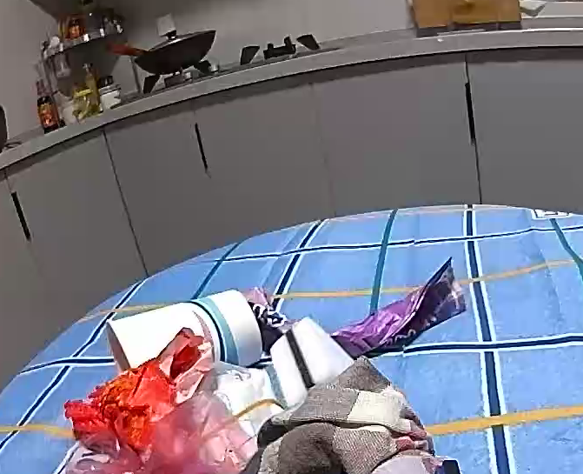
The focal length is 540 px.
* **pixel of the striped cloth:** <340, 456>
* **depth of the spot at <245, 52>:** 171 cm
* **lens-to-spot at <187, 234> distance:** 185 cm
